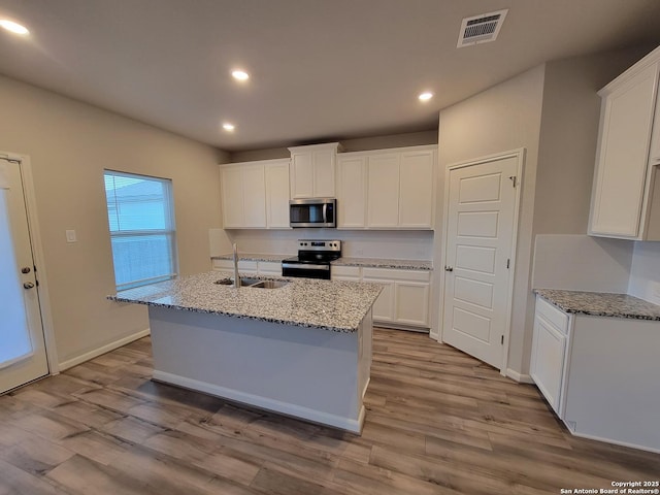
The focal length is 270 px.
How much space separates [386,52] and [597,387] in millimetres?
2713

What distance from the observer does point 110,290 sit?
307 cm

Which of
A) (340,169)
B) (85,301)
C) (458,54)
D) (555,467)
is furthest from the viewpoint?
(340,169)

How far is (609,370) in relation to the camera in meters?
1.72

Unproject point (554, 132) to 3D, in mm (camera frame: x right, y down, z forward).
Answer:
(1798, -922, 2143)

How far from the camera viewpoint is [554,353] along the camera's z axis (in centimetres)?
196

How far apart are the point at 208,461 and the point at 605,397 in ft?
8.42

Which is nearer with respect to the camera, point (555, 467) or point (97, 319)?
point (555, 467)

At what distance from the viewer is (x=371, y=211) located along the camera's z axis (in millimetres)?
3799

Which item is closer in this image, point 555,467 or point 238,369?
point 555,467

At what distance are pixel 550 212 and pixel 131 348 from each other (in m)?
4.52

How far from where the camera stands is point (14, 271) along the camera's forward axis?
232 centimetres

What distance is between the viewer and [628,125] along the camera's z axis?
178cm

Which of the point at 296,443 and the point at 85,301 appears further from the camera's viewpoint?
the point at 85,301

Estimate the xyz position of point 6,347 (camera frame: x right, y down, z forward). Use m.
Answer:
(-2.75, 0.85, 2.28)

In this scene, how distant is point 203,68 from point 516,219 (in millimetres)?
2898

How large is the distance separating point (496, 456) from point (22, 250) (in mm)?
4013

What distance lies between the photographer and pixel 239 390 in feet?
7.10

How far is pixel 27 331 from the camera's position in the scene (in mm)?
2410

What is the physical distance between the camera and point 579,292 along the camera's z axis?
2158mm

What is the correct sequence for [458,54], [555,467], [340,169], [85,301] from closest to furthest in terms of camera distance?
[555,467]
[458,54]
[85,301]
[340,169]

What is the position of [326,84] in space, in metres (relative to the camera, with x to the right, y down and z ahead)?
(-0.03, -1.47, 2.41)

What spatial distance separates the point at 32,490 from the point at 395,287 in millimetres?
3338
